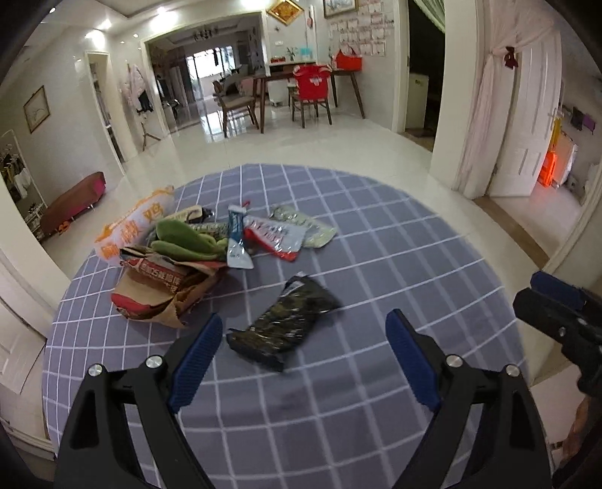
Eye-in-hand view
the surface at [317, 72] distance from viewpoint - 192.6 cm.
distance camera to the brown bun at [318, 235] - Not visible.
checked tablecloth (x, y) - [395, 263]
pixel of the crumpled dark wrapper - [284, 322]
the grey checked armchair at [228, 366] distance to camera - No grey checked armchair visible.
